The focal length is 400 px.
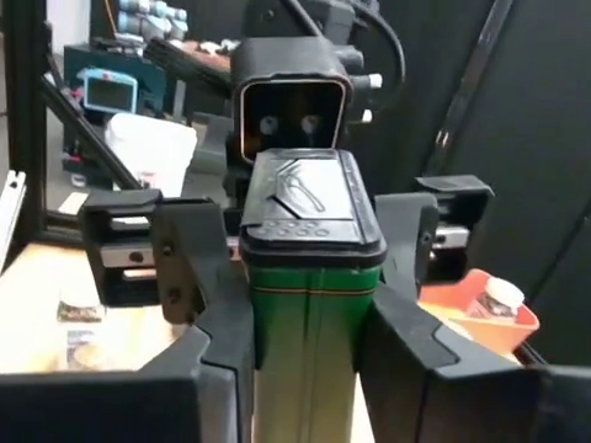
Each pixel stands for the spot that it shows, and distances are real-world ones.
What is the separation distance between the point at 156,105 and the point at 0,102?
185.3 cm

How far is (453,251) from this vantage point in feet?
0.68

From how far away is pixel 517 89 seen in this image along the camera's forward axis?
1214 mm

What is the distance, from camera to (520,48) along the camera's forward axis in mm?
1176

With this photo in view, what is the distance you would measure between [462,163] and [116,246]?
1.30 meters

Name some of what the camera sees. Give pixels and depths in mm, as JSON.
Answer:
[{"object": "green black-pepper tin", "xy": [307, 295], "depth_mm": 84}]

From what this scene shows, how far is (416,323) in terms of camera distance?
0.08 metres

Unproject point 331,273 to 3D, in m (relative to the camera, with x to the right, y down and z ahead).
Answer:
(0.007, 0.011, 0.083)

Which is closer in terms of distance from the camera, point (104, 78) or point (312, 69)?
point (312, 69)

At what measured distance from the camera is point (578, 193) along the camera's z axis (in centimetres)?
132.9

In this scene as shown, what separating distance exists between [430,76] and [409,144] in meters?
0.21

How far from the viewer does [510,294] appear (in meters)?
0.55

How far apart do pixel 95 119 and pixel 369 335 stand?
2.61 meters

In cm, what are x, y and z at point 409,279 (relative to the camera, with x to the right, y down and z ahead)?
(4.2, 2.2, 15.4)

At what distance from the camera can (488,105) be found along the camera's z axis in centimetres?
123.6

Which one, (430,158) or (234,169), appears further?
(430,158)

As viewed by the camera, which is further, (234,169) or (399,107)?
(399,107)

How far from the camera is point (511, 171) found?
1.31 meters
